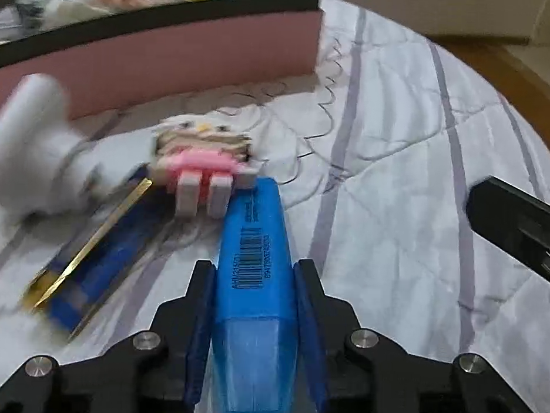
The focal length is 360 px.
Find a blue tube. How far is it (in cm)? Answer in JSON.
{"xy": [254, 322], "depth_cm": 9.3}
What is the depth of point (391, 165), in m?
0.175
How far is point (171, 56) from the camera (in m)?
0.192
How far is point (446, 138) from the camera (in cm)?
19.1
